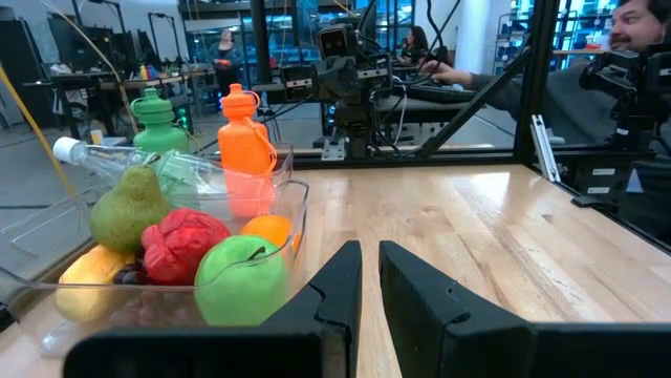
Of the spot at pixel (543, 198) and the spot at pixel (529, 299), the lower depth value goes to the spot at pixel (529, 299).
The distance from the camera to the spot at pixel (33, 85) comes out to 404.8 cm.
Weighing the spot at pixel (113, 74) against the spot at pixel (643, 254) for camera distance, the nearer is the spot at pixel (643, 254).
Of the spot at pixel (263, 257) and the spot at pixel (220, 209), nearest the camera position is the spot at pixel (263, 257).
